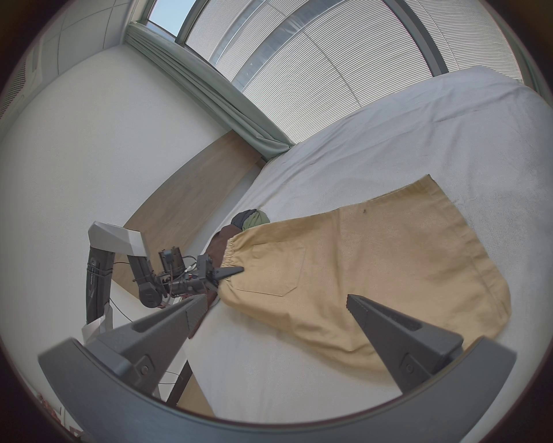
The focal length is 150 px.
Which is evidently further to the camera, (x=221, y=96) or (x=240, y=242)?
(x=221, y=96)

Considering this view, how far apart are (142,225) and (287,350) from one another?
978mm

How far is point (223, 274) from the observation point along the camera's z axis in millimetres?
319

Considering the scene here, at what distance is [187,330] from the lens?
0.06 m

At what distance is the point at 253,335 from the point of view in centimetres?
24.5

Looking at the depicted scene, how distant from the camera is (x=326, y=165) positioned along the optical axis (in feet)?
1.67

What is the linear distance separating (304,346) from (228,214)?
93.2 cm

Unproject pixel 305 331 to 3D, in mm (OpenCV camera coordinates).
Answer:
(39, 143, 166)

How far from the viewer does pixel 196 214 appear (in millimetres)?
931

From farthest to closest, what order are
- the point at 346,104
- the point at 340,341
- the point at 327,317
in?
the point at 346,104
the point at 327,317
the point at 340,341

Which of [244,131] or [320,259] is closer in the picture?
[320,259]

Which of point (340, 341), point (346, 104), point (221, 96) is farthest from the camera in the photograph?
point (221, 96)

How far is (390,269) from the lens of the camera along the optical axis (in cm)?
16.7

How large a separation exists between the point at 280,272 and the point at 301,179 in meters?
0.41

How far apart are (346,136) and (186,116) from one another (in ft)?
4.25

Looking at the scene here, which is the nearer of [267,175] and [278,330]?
[278,330]

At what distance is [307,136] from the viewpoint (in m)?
1.16

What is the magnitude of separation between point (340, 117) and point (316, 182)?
0.89 m

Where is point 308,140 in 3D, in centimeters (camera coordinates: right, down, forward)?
(23.7, -59.8, 100.1)

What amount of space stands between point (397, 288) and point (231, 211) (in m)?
1.00

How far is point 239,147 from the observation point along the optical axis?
125.4 centimetres

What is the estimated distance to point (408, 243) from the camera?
6.56 inches

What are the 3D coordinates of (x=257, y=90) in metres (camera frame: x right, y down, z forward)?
(-0.144, -1.055, 0.963)
